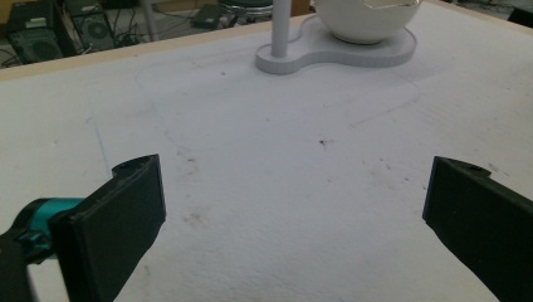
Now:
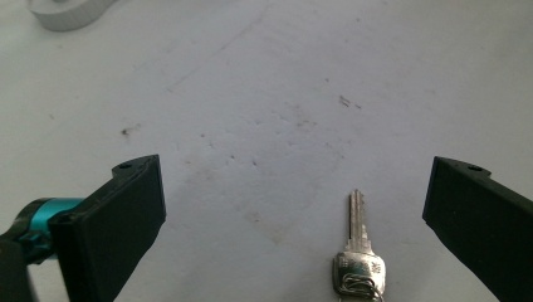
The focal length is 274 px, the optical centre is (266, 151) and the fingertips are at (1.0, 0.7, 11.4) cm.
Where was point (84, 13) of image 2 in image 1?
[291, 66]
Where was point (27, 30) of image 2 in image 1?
[246, 68]
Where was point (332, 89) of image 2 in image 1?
[481, 157]
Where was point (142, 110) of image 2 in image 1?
[333, 132]
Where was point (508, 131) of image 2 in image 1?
out of view
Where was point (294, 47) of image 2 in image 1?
[446, 123]
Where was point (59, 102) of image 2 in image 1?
[272, 112]
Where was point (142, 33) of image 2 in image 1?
[328, 87]
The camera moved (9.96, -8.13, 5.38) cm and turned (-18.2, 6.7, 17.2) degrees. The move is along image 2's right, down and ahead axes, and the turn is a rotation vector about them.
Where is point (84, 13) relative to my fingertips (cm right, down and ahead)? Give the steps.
Match in image 1: (291, 66)
Lens distortion: small
Without the rotation = (291, 66) rotated by (18.2, -6.7, -17.2) degrees = (215, -42)
Disparity in x = 215 - 84 = 131 px
Pixels from centre = 215 - 266 = -51 px
Depth = (focal length * move right - pixels from centre * move ahead) / disparity = (274 * 9.96 - (-51) * 5.38) / 131 = (2729.04 - (-274.38)) / 131 = 3003.42 / 131 = 22.9 cm
Right of the camera ≈ -15.4 cm
Down from the camera ≈ -11.7 cm
Offset = (right, down, depth) - fingertips = (-15.4, -11.7, 22.9) - (1.0, 0.7, 11.4) = (-16.4, -12.4, 11.5) cm
Would the fingertips close on that exact spot? no
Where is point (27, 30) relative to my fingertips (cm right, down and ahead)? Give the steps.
Match in image 1: (246, 68)
Lens distortion: small
Without the rotation = (246, 68) rotated by (18.2, -6.7, -17.2) degrees = (164, -26)
Disparity in x = 164 - 27 = 137 px
Pixels from centre = 164 - 266 = -102 px
Depth = (focal length * move right - pixels from centre * move ahead) / disparity = (274 * 9.96 - (-102) * 5.38) / 137 = (2729.04 - (-548.76)) / 137 = 3277.8 / 137 = 23.9 cm
Right of the camera ≈ -21.1 cm
Down from the camera ≈ -10.6 cm
Offset = (right, down, depth) - fingertips = (-21.1, -10.6, 23.9) - (1.0, 0.7, 11.4) = (-22.1, -11.3, 12.5) cm
Would the fingertips close on that exact spot? no
